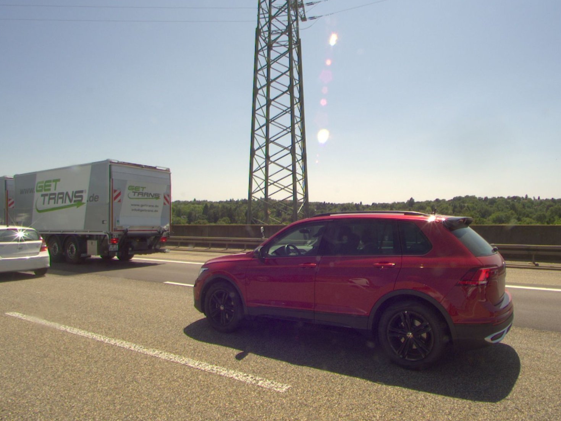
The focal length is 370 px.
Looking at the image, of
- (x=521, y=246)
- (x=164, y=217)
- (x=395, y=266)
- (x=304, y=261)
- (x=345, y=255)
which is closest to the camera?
(x=395, y=266)

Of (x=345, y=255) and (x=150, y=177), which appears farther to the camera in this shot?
(x=150, y=177)

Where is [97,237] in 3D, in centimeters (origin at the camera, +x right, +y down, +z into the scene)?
(-696, 98, 1484)

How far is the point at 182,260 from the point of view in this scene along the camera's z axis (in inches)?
629

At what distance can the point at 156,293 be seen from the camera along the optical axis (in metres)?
8.43

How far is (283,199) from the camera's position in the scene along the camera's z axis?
47.1 m

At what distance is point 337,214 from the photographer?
468 centimetres

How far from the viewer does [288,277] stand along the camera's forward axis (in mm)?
4604

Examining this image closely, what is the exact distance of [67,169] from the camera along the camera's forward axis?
1515 cm

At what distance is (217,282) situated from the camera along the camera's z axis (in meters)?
5.62

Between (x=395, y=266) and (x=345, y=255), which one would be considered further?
(x=345, y=255)

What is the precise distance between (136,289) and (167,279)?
5.36 ft

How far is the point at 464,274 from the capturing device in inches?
133

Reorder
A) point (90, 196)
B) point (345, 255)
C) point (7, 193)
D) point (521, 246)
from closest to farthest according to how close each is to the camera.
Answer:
1. point (345, 255)
2. point (521, 246)
3. point (90, 196)
4. point (7, 193)

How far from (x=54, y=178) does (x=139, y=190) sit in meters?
4.09

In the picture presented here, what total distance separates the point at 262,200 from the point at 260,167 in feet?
19.2

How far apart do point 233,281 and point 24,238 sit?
351 inches

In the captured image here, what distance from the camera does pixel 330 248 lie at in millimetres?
4238

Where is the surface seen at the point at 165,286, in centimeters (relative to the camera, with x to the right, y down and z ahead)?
(-280, 181, 941)

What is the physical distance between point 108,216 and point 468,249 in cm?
1255

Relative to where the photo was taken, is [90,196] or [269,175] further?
[269,175]

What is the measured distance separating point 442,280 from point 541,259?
12368 mm

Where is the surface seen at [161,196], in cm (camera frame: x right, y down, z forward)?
(-461, -52, 1498)
